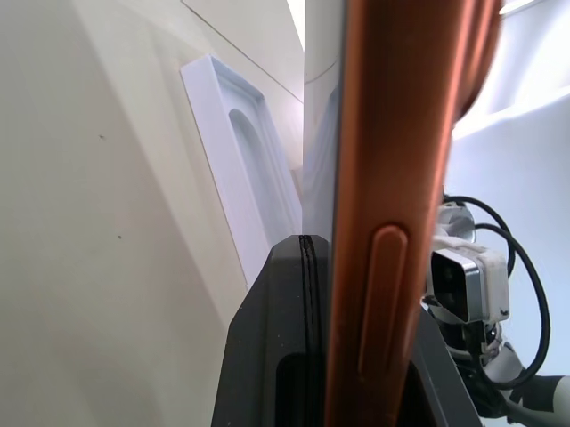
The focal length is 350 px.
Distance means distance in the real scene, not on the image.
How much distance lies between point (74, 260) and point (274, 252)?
2.61 inches

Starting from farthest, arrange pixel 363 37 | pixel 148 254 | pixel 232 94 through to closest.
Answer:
pixel 232 94
pixel 148 254
pixel 363 37

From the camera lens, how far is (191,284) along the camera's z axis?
0.511 ft

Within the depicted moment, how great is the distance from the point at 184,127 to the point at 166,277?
9.3cm

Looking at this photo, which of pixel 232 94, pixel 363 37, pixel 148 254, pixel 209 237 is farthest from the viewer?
pixel 232 94

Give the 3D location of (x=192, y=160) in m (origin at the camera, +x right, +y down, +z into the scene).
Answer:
(-0.051, -0.030, 0.193)

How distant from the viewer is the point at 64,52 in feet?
0.431

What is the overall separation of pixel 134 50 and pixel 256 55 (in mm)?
239

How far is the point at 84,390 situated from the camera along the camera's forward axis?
0.309 feet

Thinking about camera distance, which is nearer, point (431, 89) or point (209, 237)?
point (431, 89)

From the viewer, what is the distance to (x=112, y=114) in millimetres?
146

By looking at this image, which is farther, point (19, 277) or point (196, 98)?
point (196, 98)

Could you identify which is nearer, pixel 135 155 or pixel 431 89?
pixel 431 89

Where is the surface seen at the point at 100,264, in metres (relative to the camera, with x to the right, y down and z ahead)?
(-0.061, 0.016, 0.114)

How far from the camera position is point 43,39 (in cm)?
12.4

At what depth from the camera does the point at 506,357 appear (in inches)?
11.43

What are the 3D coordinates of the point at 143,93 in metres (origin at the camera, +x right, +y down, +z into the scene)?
(-0.069, -0.060, 0.171)

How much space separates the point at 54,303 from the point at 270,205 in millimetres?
185

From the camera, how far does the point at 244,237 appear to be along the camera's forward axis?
0.206m

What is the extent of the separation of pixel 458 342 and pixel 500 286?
6.0 cm

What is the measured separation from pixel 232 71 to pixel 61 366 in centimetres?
21.1

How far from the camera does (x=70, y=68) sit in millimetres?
132

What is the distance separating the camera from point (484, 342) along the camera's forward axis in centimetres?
23.7
